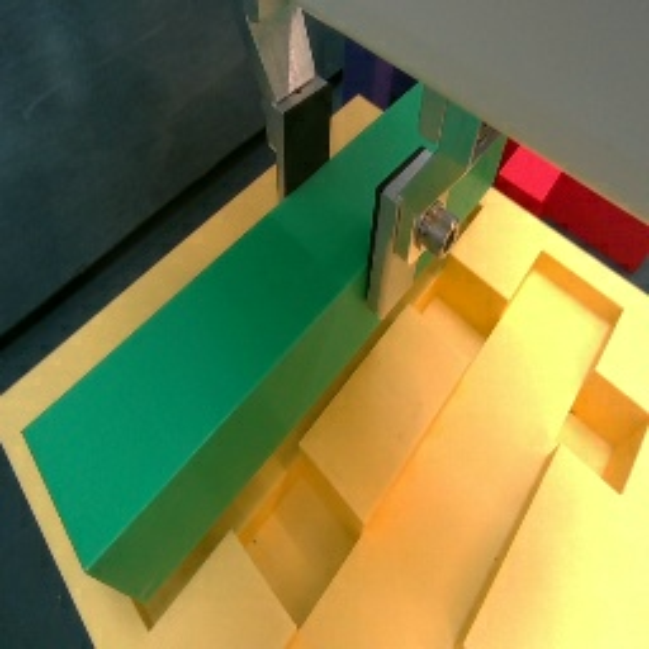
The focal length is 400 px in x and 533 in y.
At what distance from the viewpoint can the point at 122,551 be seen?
9.5 centimetres

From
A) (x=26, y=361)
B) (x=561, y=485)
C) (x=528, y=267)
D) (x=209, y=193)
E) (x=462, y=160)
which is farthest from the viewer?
(x=209, y=193)

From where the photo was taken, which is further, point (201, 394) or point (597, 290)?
point (597, 290)

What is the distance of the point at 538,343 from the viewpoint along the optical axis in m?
0.18

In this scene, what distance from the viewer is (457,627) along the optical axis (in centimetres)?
13.3

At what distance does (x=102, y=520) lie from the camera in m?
0.09

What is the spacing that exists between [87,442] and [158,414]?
0.71 inches

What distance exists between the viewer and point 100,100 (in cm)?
25.1

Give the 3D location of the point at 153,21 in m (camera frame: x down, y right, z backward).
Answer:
(-0.155, -0.110, -0.265)

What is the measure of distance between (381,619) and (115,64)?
281 millimetres

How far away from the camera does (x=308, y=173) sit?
0.15 meters

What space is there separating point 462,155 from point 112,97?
0.796 ft

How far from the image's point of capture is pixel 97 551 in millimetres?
89

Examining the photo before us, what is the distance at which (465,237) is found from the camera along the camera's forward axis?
0.20 metres

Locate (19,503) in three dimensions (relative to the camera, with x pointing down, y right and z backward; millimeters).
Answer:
(65, -148, -195)

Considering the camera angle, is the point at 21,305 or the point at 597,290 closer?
the point at 597,290

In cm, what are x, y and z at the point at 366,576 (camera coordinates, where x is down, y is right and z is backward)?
(6.6, 1.7, -14.0)

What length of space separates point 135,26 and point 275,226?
20.5cm

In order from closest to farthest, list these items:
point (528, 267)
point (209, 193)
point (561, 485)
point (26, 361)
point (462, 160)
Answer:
point (462, 160) < point (561, 485) < point (528, 267) < point (26, 361) < point (209, 193)

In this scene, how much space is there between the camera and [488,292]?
0.19 meters

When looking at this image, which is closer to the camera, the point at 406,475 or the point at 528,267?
the point at 406,475

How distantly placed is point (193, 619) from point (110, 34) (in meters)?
0.26

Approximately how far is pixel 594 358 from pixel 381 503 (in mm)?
114
